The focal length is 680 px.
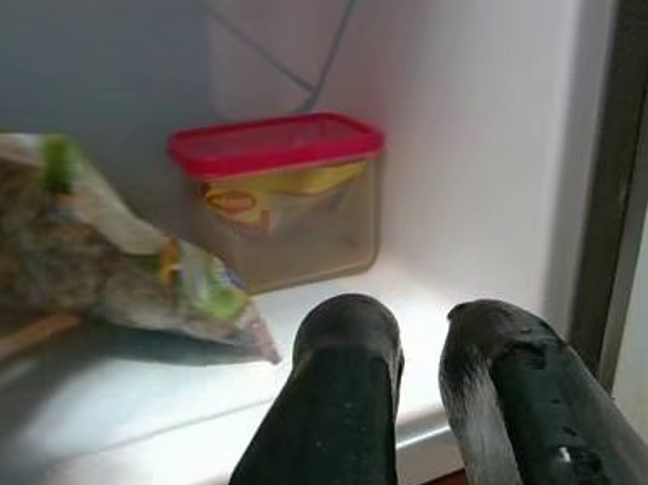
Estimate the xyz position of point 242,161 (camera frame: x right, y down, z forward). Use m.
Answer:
(-0.038, -0.037, 0.318)

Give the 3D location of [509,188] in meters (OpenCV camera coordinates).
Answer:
(0.070, -0.020, 0.253)

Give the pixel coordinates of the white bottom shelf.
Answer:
(167, 415)

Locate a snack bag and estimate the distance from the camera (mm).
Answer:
(83,255), 235 mm

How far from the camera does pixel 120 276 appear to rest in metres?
0.24

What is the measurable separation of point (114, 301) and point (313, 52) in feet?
0.64

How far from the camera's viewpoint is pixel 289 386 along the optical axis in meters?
0.07

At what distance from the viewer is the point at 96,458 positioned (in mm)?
216

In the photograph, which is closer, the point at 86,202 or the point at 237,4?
the point at 86,202

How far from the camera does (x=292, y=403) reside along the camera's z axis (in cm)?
6.9

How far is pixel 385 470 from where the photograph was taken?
2.48 inches

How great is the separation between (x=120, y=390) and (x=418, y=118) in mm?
165

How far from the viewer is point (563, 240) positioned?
24.0 centimetres

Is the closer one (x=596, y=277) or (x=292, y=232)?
(x=596, y=277)

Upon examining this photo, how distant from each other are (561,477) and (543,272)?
19.8 centimetres

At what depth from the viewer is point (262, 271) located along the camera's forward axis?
33.8 centimetres

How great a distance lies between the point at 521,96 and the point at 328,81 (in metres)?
0.15

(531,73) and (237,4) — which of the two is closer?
(531,73)

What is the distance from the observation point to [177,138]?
13.83 inches
